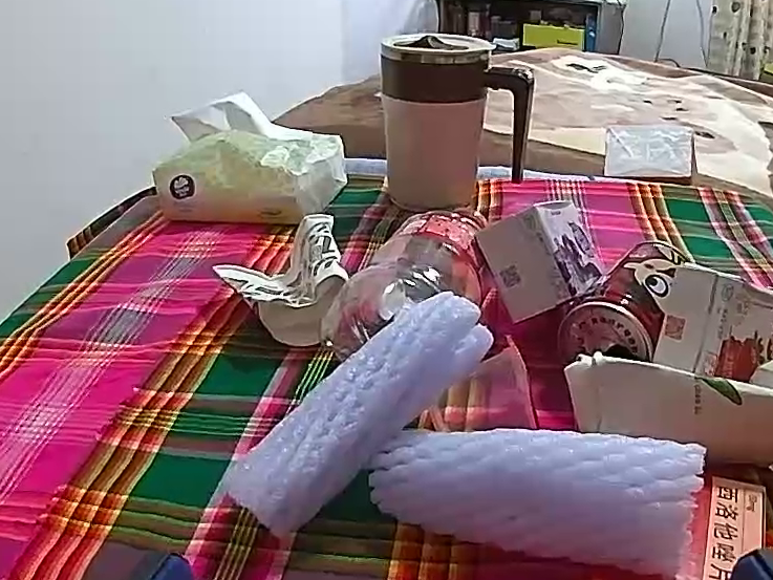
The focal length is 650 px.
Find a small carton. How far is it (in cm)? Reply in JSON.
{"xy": [540, 255], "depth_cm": 31.0}
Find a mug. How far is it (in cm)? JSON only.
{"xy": [435, 80], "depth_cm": 44.2}
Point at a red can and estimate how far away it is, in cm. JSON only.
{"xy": [616, 321], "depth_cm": 28.7}
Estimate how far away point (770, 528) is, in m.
0.230
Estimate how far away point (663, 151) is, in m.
0.599
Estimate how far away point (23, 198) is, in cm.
107.7
